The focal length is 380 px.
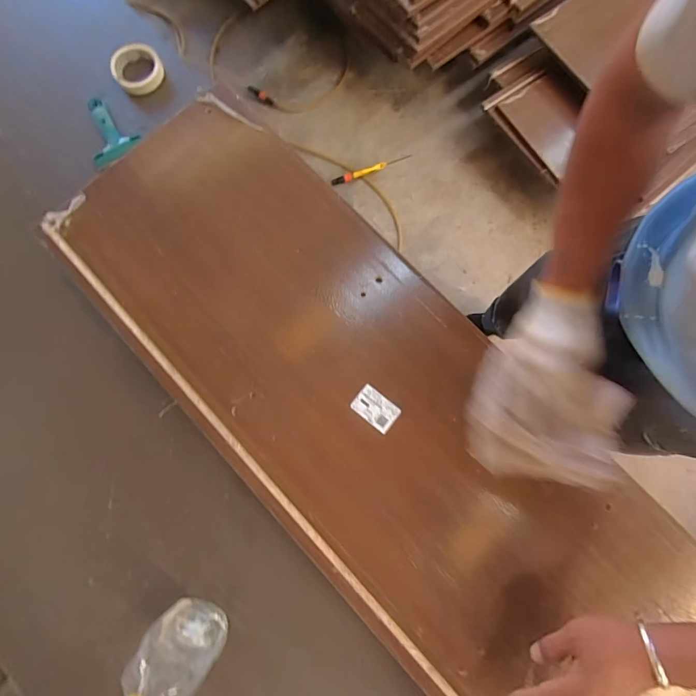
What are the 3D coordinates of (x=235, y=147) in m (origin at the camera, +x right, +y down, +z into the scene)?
(-0.171, -0.306, 0.580)

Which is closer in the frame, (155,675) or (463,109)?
(155,675)

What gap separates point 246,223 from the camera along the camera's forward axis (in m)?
0.575

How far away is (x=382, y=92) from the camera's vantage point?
1.405 metres

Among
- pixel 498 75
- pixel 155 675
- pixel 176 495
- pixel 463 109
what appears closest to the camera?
pixel 155 675

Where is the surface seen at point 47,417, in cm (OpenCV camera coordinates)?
(-48.9, 11.3, 61.8)

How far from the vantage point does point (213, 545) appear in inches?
23.26

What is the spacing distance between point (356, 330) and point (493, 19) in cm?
129.9

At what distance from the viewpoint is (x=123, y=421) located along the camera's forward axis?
0.635 metres

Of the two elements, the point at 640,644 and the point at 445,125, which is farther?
the point at 445,125

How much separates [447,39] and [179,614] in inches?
61.20

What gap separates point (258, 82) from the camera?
1431 mm

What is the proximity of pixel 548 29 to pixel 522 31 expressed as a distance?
17.3 cm

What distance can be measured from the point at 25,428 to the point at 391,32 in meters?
1.362

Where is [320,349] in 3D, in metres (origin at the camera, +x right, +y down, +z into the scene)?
(-0.039, 0.002, 0.539)

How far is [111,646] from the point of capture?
564 millimetres

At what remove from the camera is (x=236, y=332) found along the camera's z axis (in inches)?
21.53

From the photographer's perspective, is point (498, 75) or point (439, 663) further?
point (498, 75)

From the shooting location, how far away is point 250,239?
573 mm

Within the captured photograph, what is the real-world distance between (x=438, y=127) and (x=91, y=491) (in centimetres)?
147.8

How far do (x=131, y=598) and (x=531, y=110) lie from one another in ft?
5.187

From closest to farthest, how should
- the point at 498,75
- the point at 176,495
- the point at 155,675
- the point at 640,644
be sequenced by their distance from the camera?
the point at 640,644 < the point at 155,675 < the point at 176,495 < the point at 498,75

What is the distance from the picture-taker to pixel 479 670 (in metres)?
0.463
